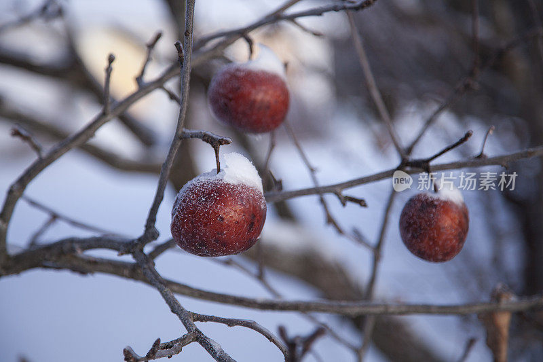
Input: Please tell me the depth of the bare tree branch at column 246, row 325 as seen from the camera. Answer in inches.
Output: 14.2
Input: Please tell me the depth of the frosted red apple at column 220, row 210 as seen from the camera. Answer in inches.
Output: 15.0
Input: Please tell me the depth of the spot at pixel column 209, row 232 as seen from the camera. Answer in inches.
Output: 15.0
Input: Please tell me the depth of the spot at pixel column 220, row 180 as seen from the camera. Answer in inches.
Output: 15.4
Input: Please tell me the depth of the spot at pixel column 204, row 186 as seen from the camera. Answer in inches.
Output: 15.4
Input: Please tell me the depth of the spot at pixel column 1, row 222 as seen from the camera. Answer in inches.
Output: 20.3
